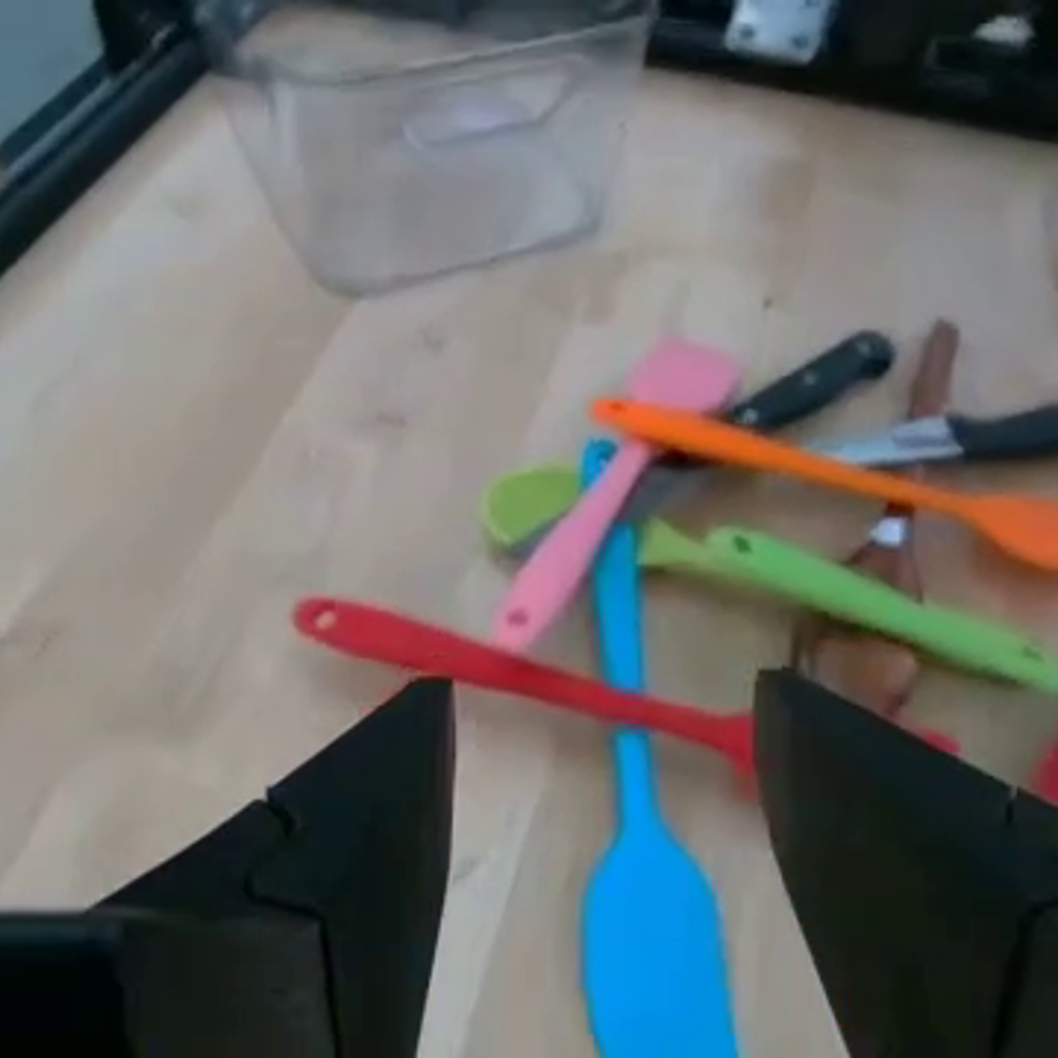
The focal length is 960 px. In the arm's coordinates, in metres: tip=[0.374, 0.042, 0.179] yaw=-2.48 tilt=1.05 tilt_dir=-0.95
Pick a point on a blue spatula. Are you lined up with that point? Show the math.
Blue spatula: at (653, 921)
Where the gripper would land if it went straight down: below the picture
Offset right in the picture: about 0.041 m
Offset up in the picture: about 0.033 m
Picture right, in the arm's axes = (cos(yaw), sin(yaw)) = (cos(-2.48), sin(-2.48)) = (-0.789, -0.614)
Picture up, in the arm's axes = (-sin(yaw), cos(yaw)) = (0.614, -0.789)
Move = offset right * picture right + offset up * picture up = 0.041 * (-0.789, -0.614) + 0.033 * (0.614, -0.789) = (-0.012, -0.051) m
Target = tip + move = (0.374, 0.042) + (-0.012, -0.051) = (0.362, -0.009) m
Distance to move = sqrt((-0.012)^2 + (-0.051)^2) = 0.052 m
Lined up (within 0.02 m)? 0.052 >= 0.02, so no
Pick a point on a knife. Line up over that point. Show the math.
Knife: at (856, 362)
Where the gripper would land if it went straight down: below the picture
Offset right in the picture: about 0.143 m
Offset up in the picture: about 0.251 m
Picture right, in the arm's axes = (cos(yaw), sin(yaw)) = (cos(-2.48), sin(-2.48)) = (-0.789, -0.614)
Picture up, in the arm's axes = (-sin(yaw), cos(yaw)) = (0.614, -0.789)
Move = offset right * picture right + offset up * picture up = 0.143 * (-0.789, -0.614) + 0.251 * (0.614, -0.789) = (0.041, -0.286) m
Target = tip + move = (0.374, 0.042) + (0.041, -0.286) = (0.415, -0.244) m
Distance to move = sqrt(0.041^2 + (-0.286)^2) = 0.289 m
Lined up before moving (within 0.02 m)? 0.289 >= 0.02, so no
